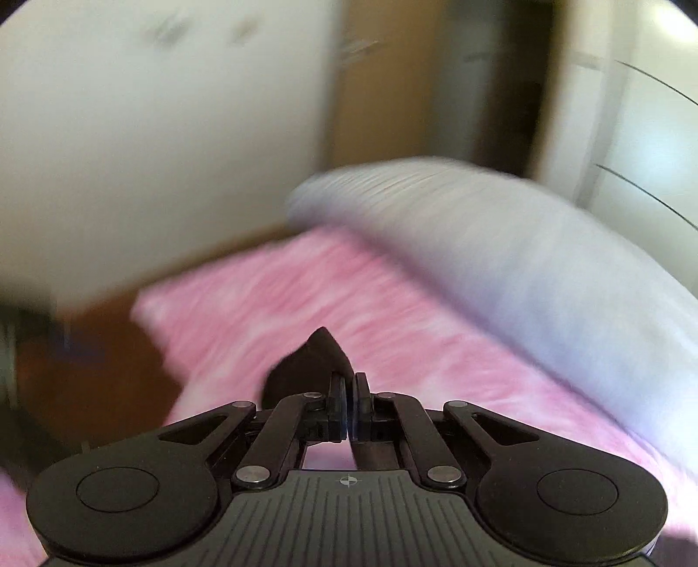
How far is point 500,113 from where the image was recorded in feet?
6.148

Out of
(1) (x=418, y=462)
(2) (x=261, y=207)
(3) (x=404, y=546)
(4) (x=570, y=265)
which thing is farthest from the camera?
(2) (x=261, y=207)

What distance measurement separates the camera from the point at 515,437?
0.230ft

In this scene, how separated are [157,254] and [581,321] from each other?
1439mm

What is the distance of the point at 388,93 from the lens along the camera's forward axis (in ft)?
5.353

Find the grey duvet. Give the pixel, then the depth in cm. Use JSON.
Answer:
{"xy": [501, 244], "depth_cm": 42.0}

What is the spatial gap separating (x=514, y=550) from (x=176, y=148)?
1395mm

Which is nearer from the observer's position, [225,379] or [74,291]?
[225,379]

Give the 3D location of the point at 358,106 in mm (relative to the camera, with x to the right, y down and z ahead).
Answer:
(70, -1063, 1526)

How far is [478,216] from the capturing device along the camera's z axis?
1.449ft

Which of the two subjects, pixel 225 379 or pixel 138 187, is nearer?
pixel 225 379

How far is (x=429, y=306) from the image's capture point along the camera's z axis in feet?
1.330

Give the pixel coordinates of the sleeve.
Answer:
[312,366]

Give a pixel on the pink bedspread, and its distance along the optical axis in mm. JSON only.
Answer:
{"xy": [436, 362], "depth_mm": 338}

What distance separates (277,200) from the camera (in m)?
1.597

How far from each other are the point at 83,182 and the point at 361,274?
1103 mm

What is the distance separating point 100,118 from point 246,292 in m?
1.031

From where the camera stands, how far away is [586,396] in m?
0.322

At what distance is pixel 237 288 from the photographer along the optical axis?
1.234 feet

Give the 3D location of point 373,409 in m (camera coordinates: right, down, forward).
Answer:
(0.009, 0.034, 0.099)
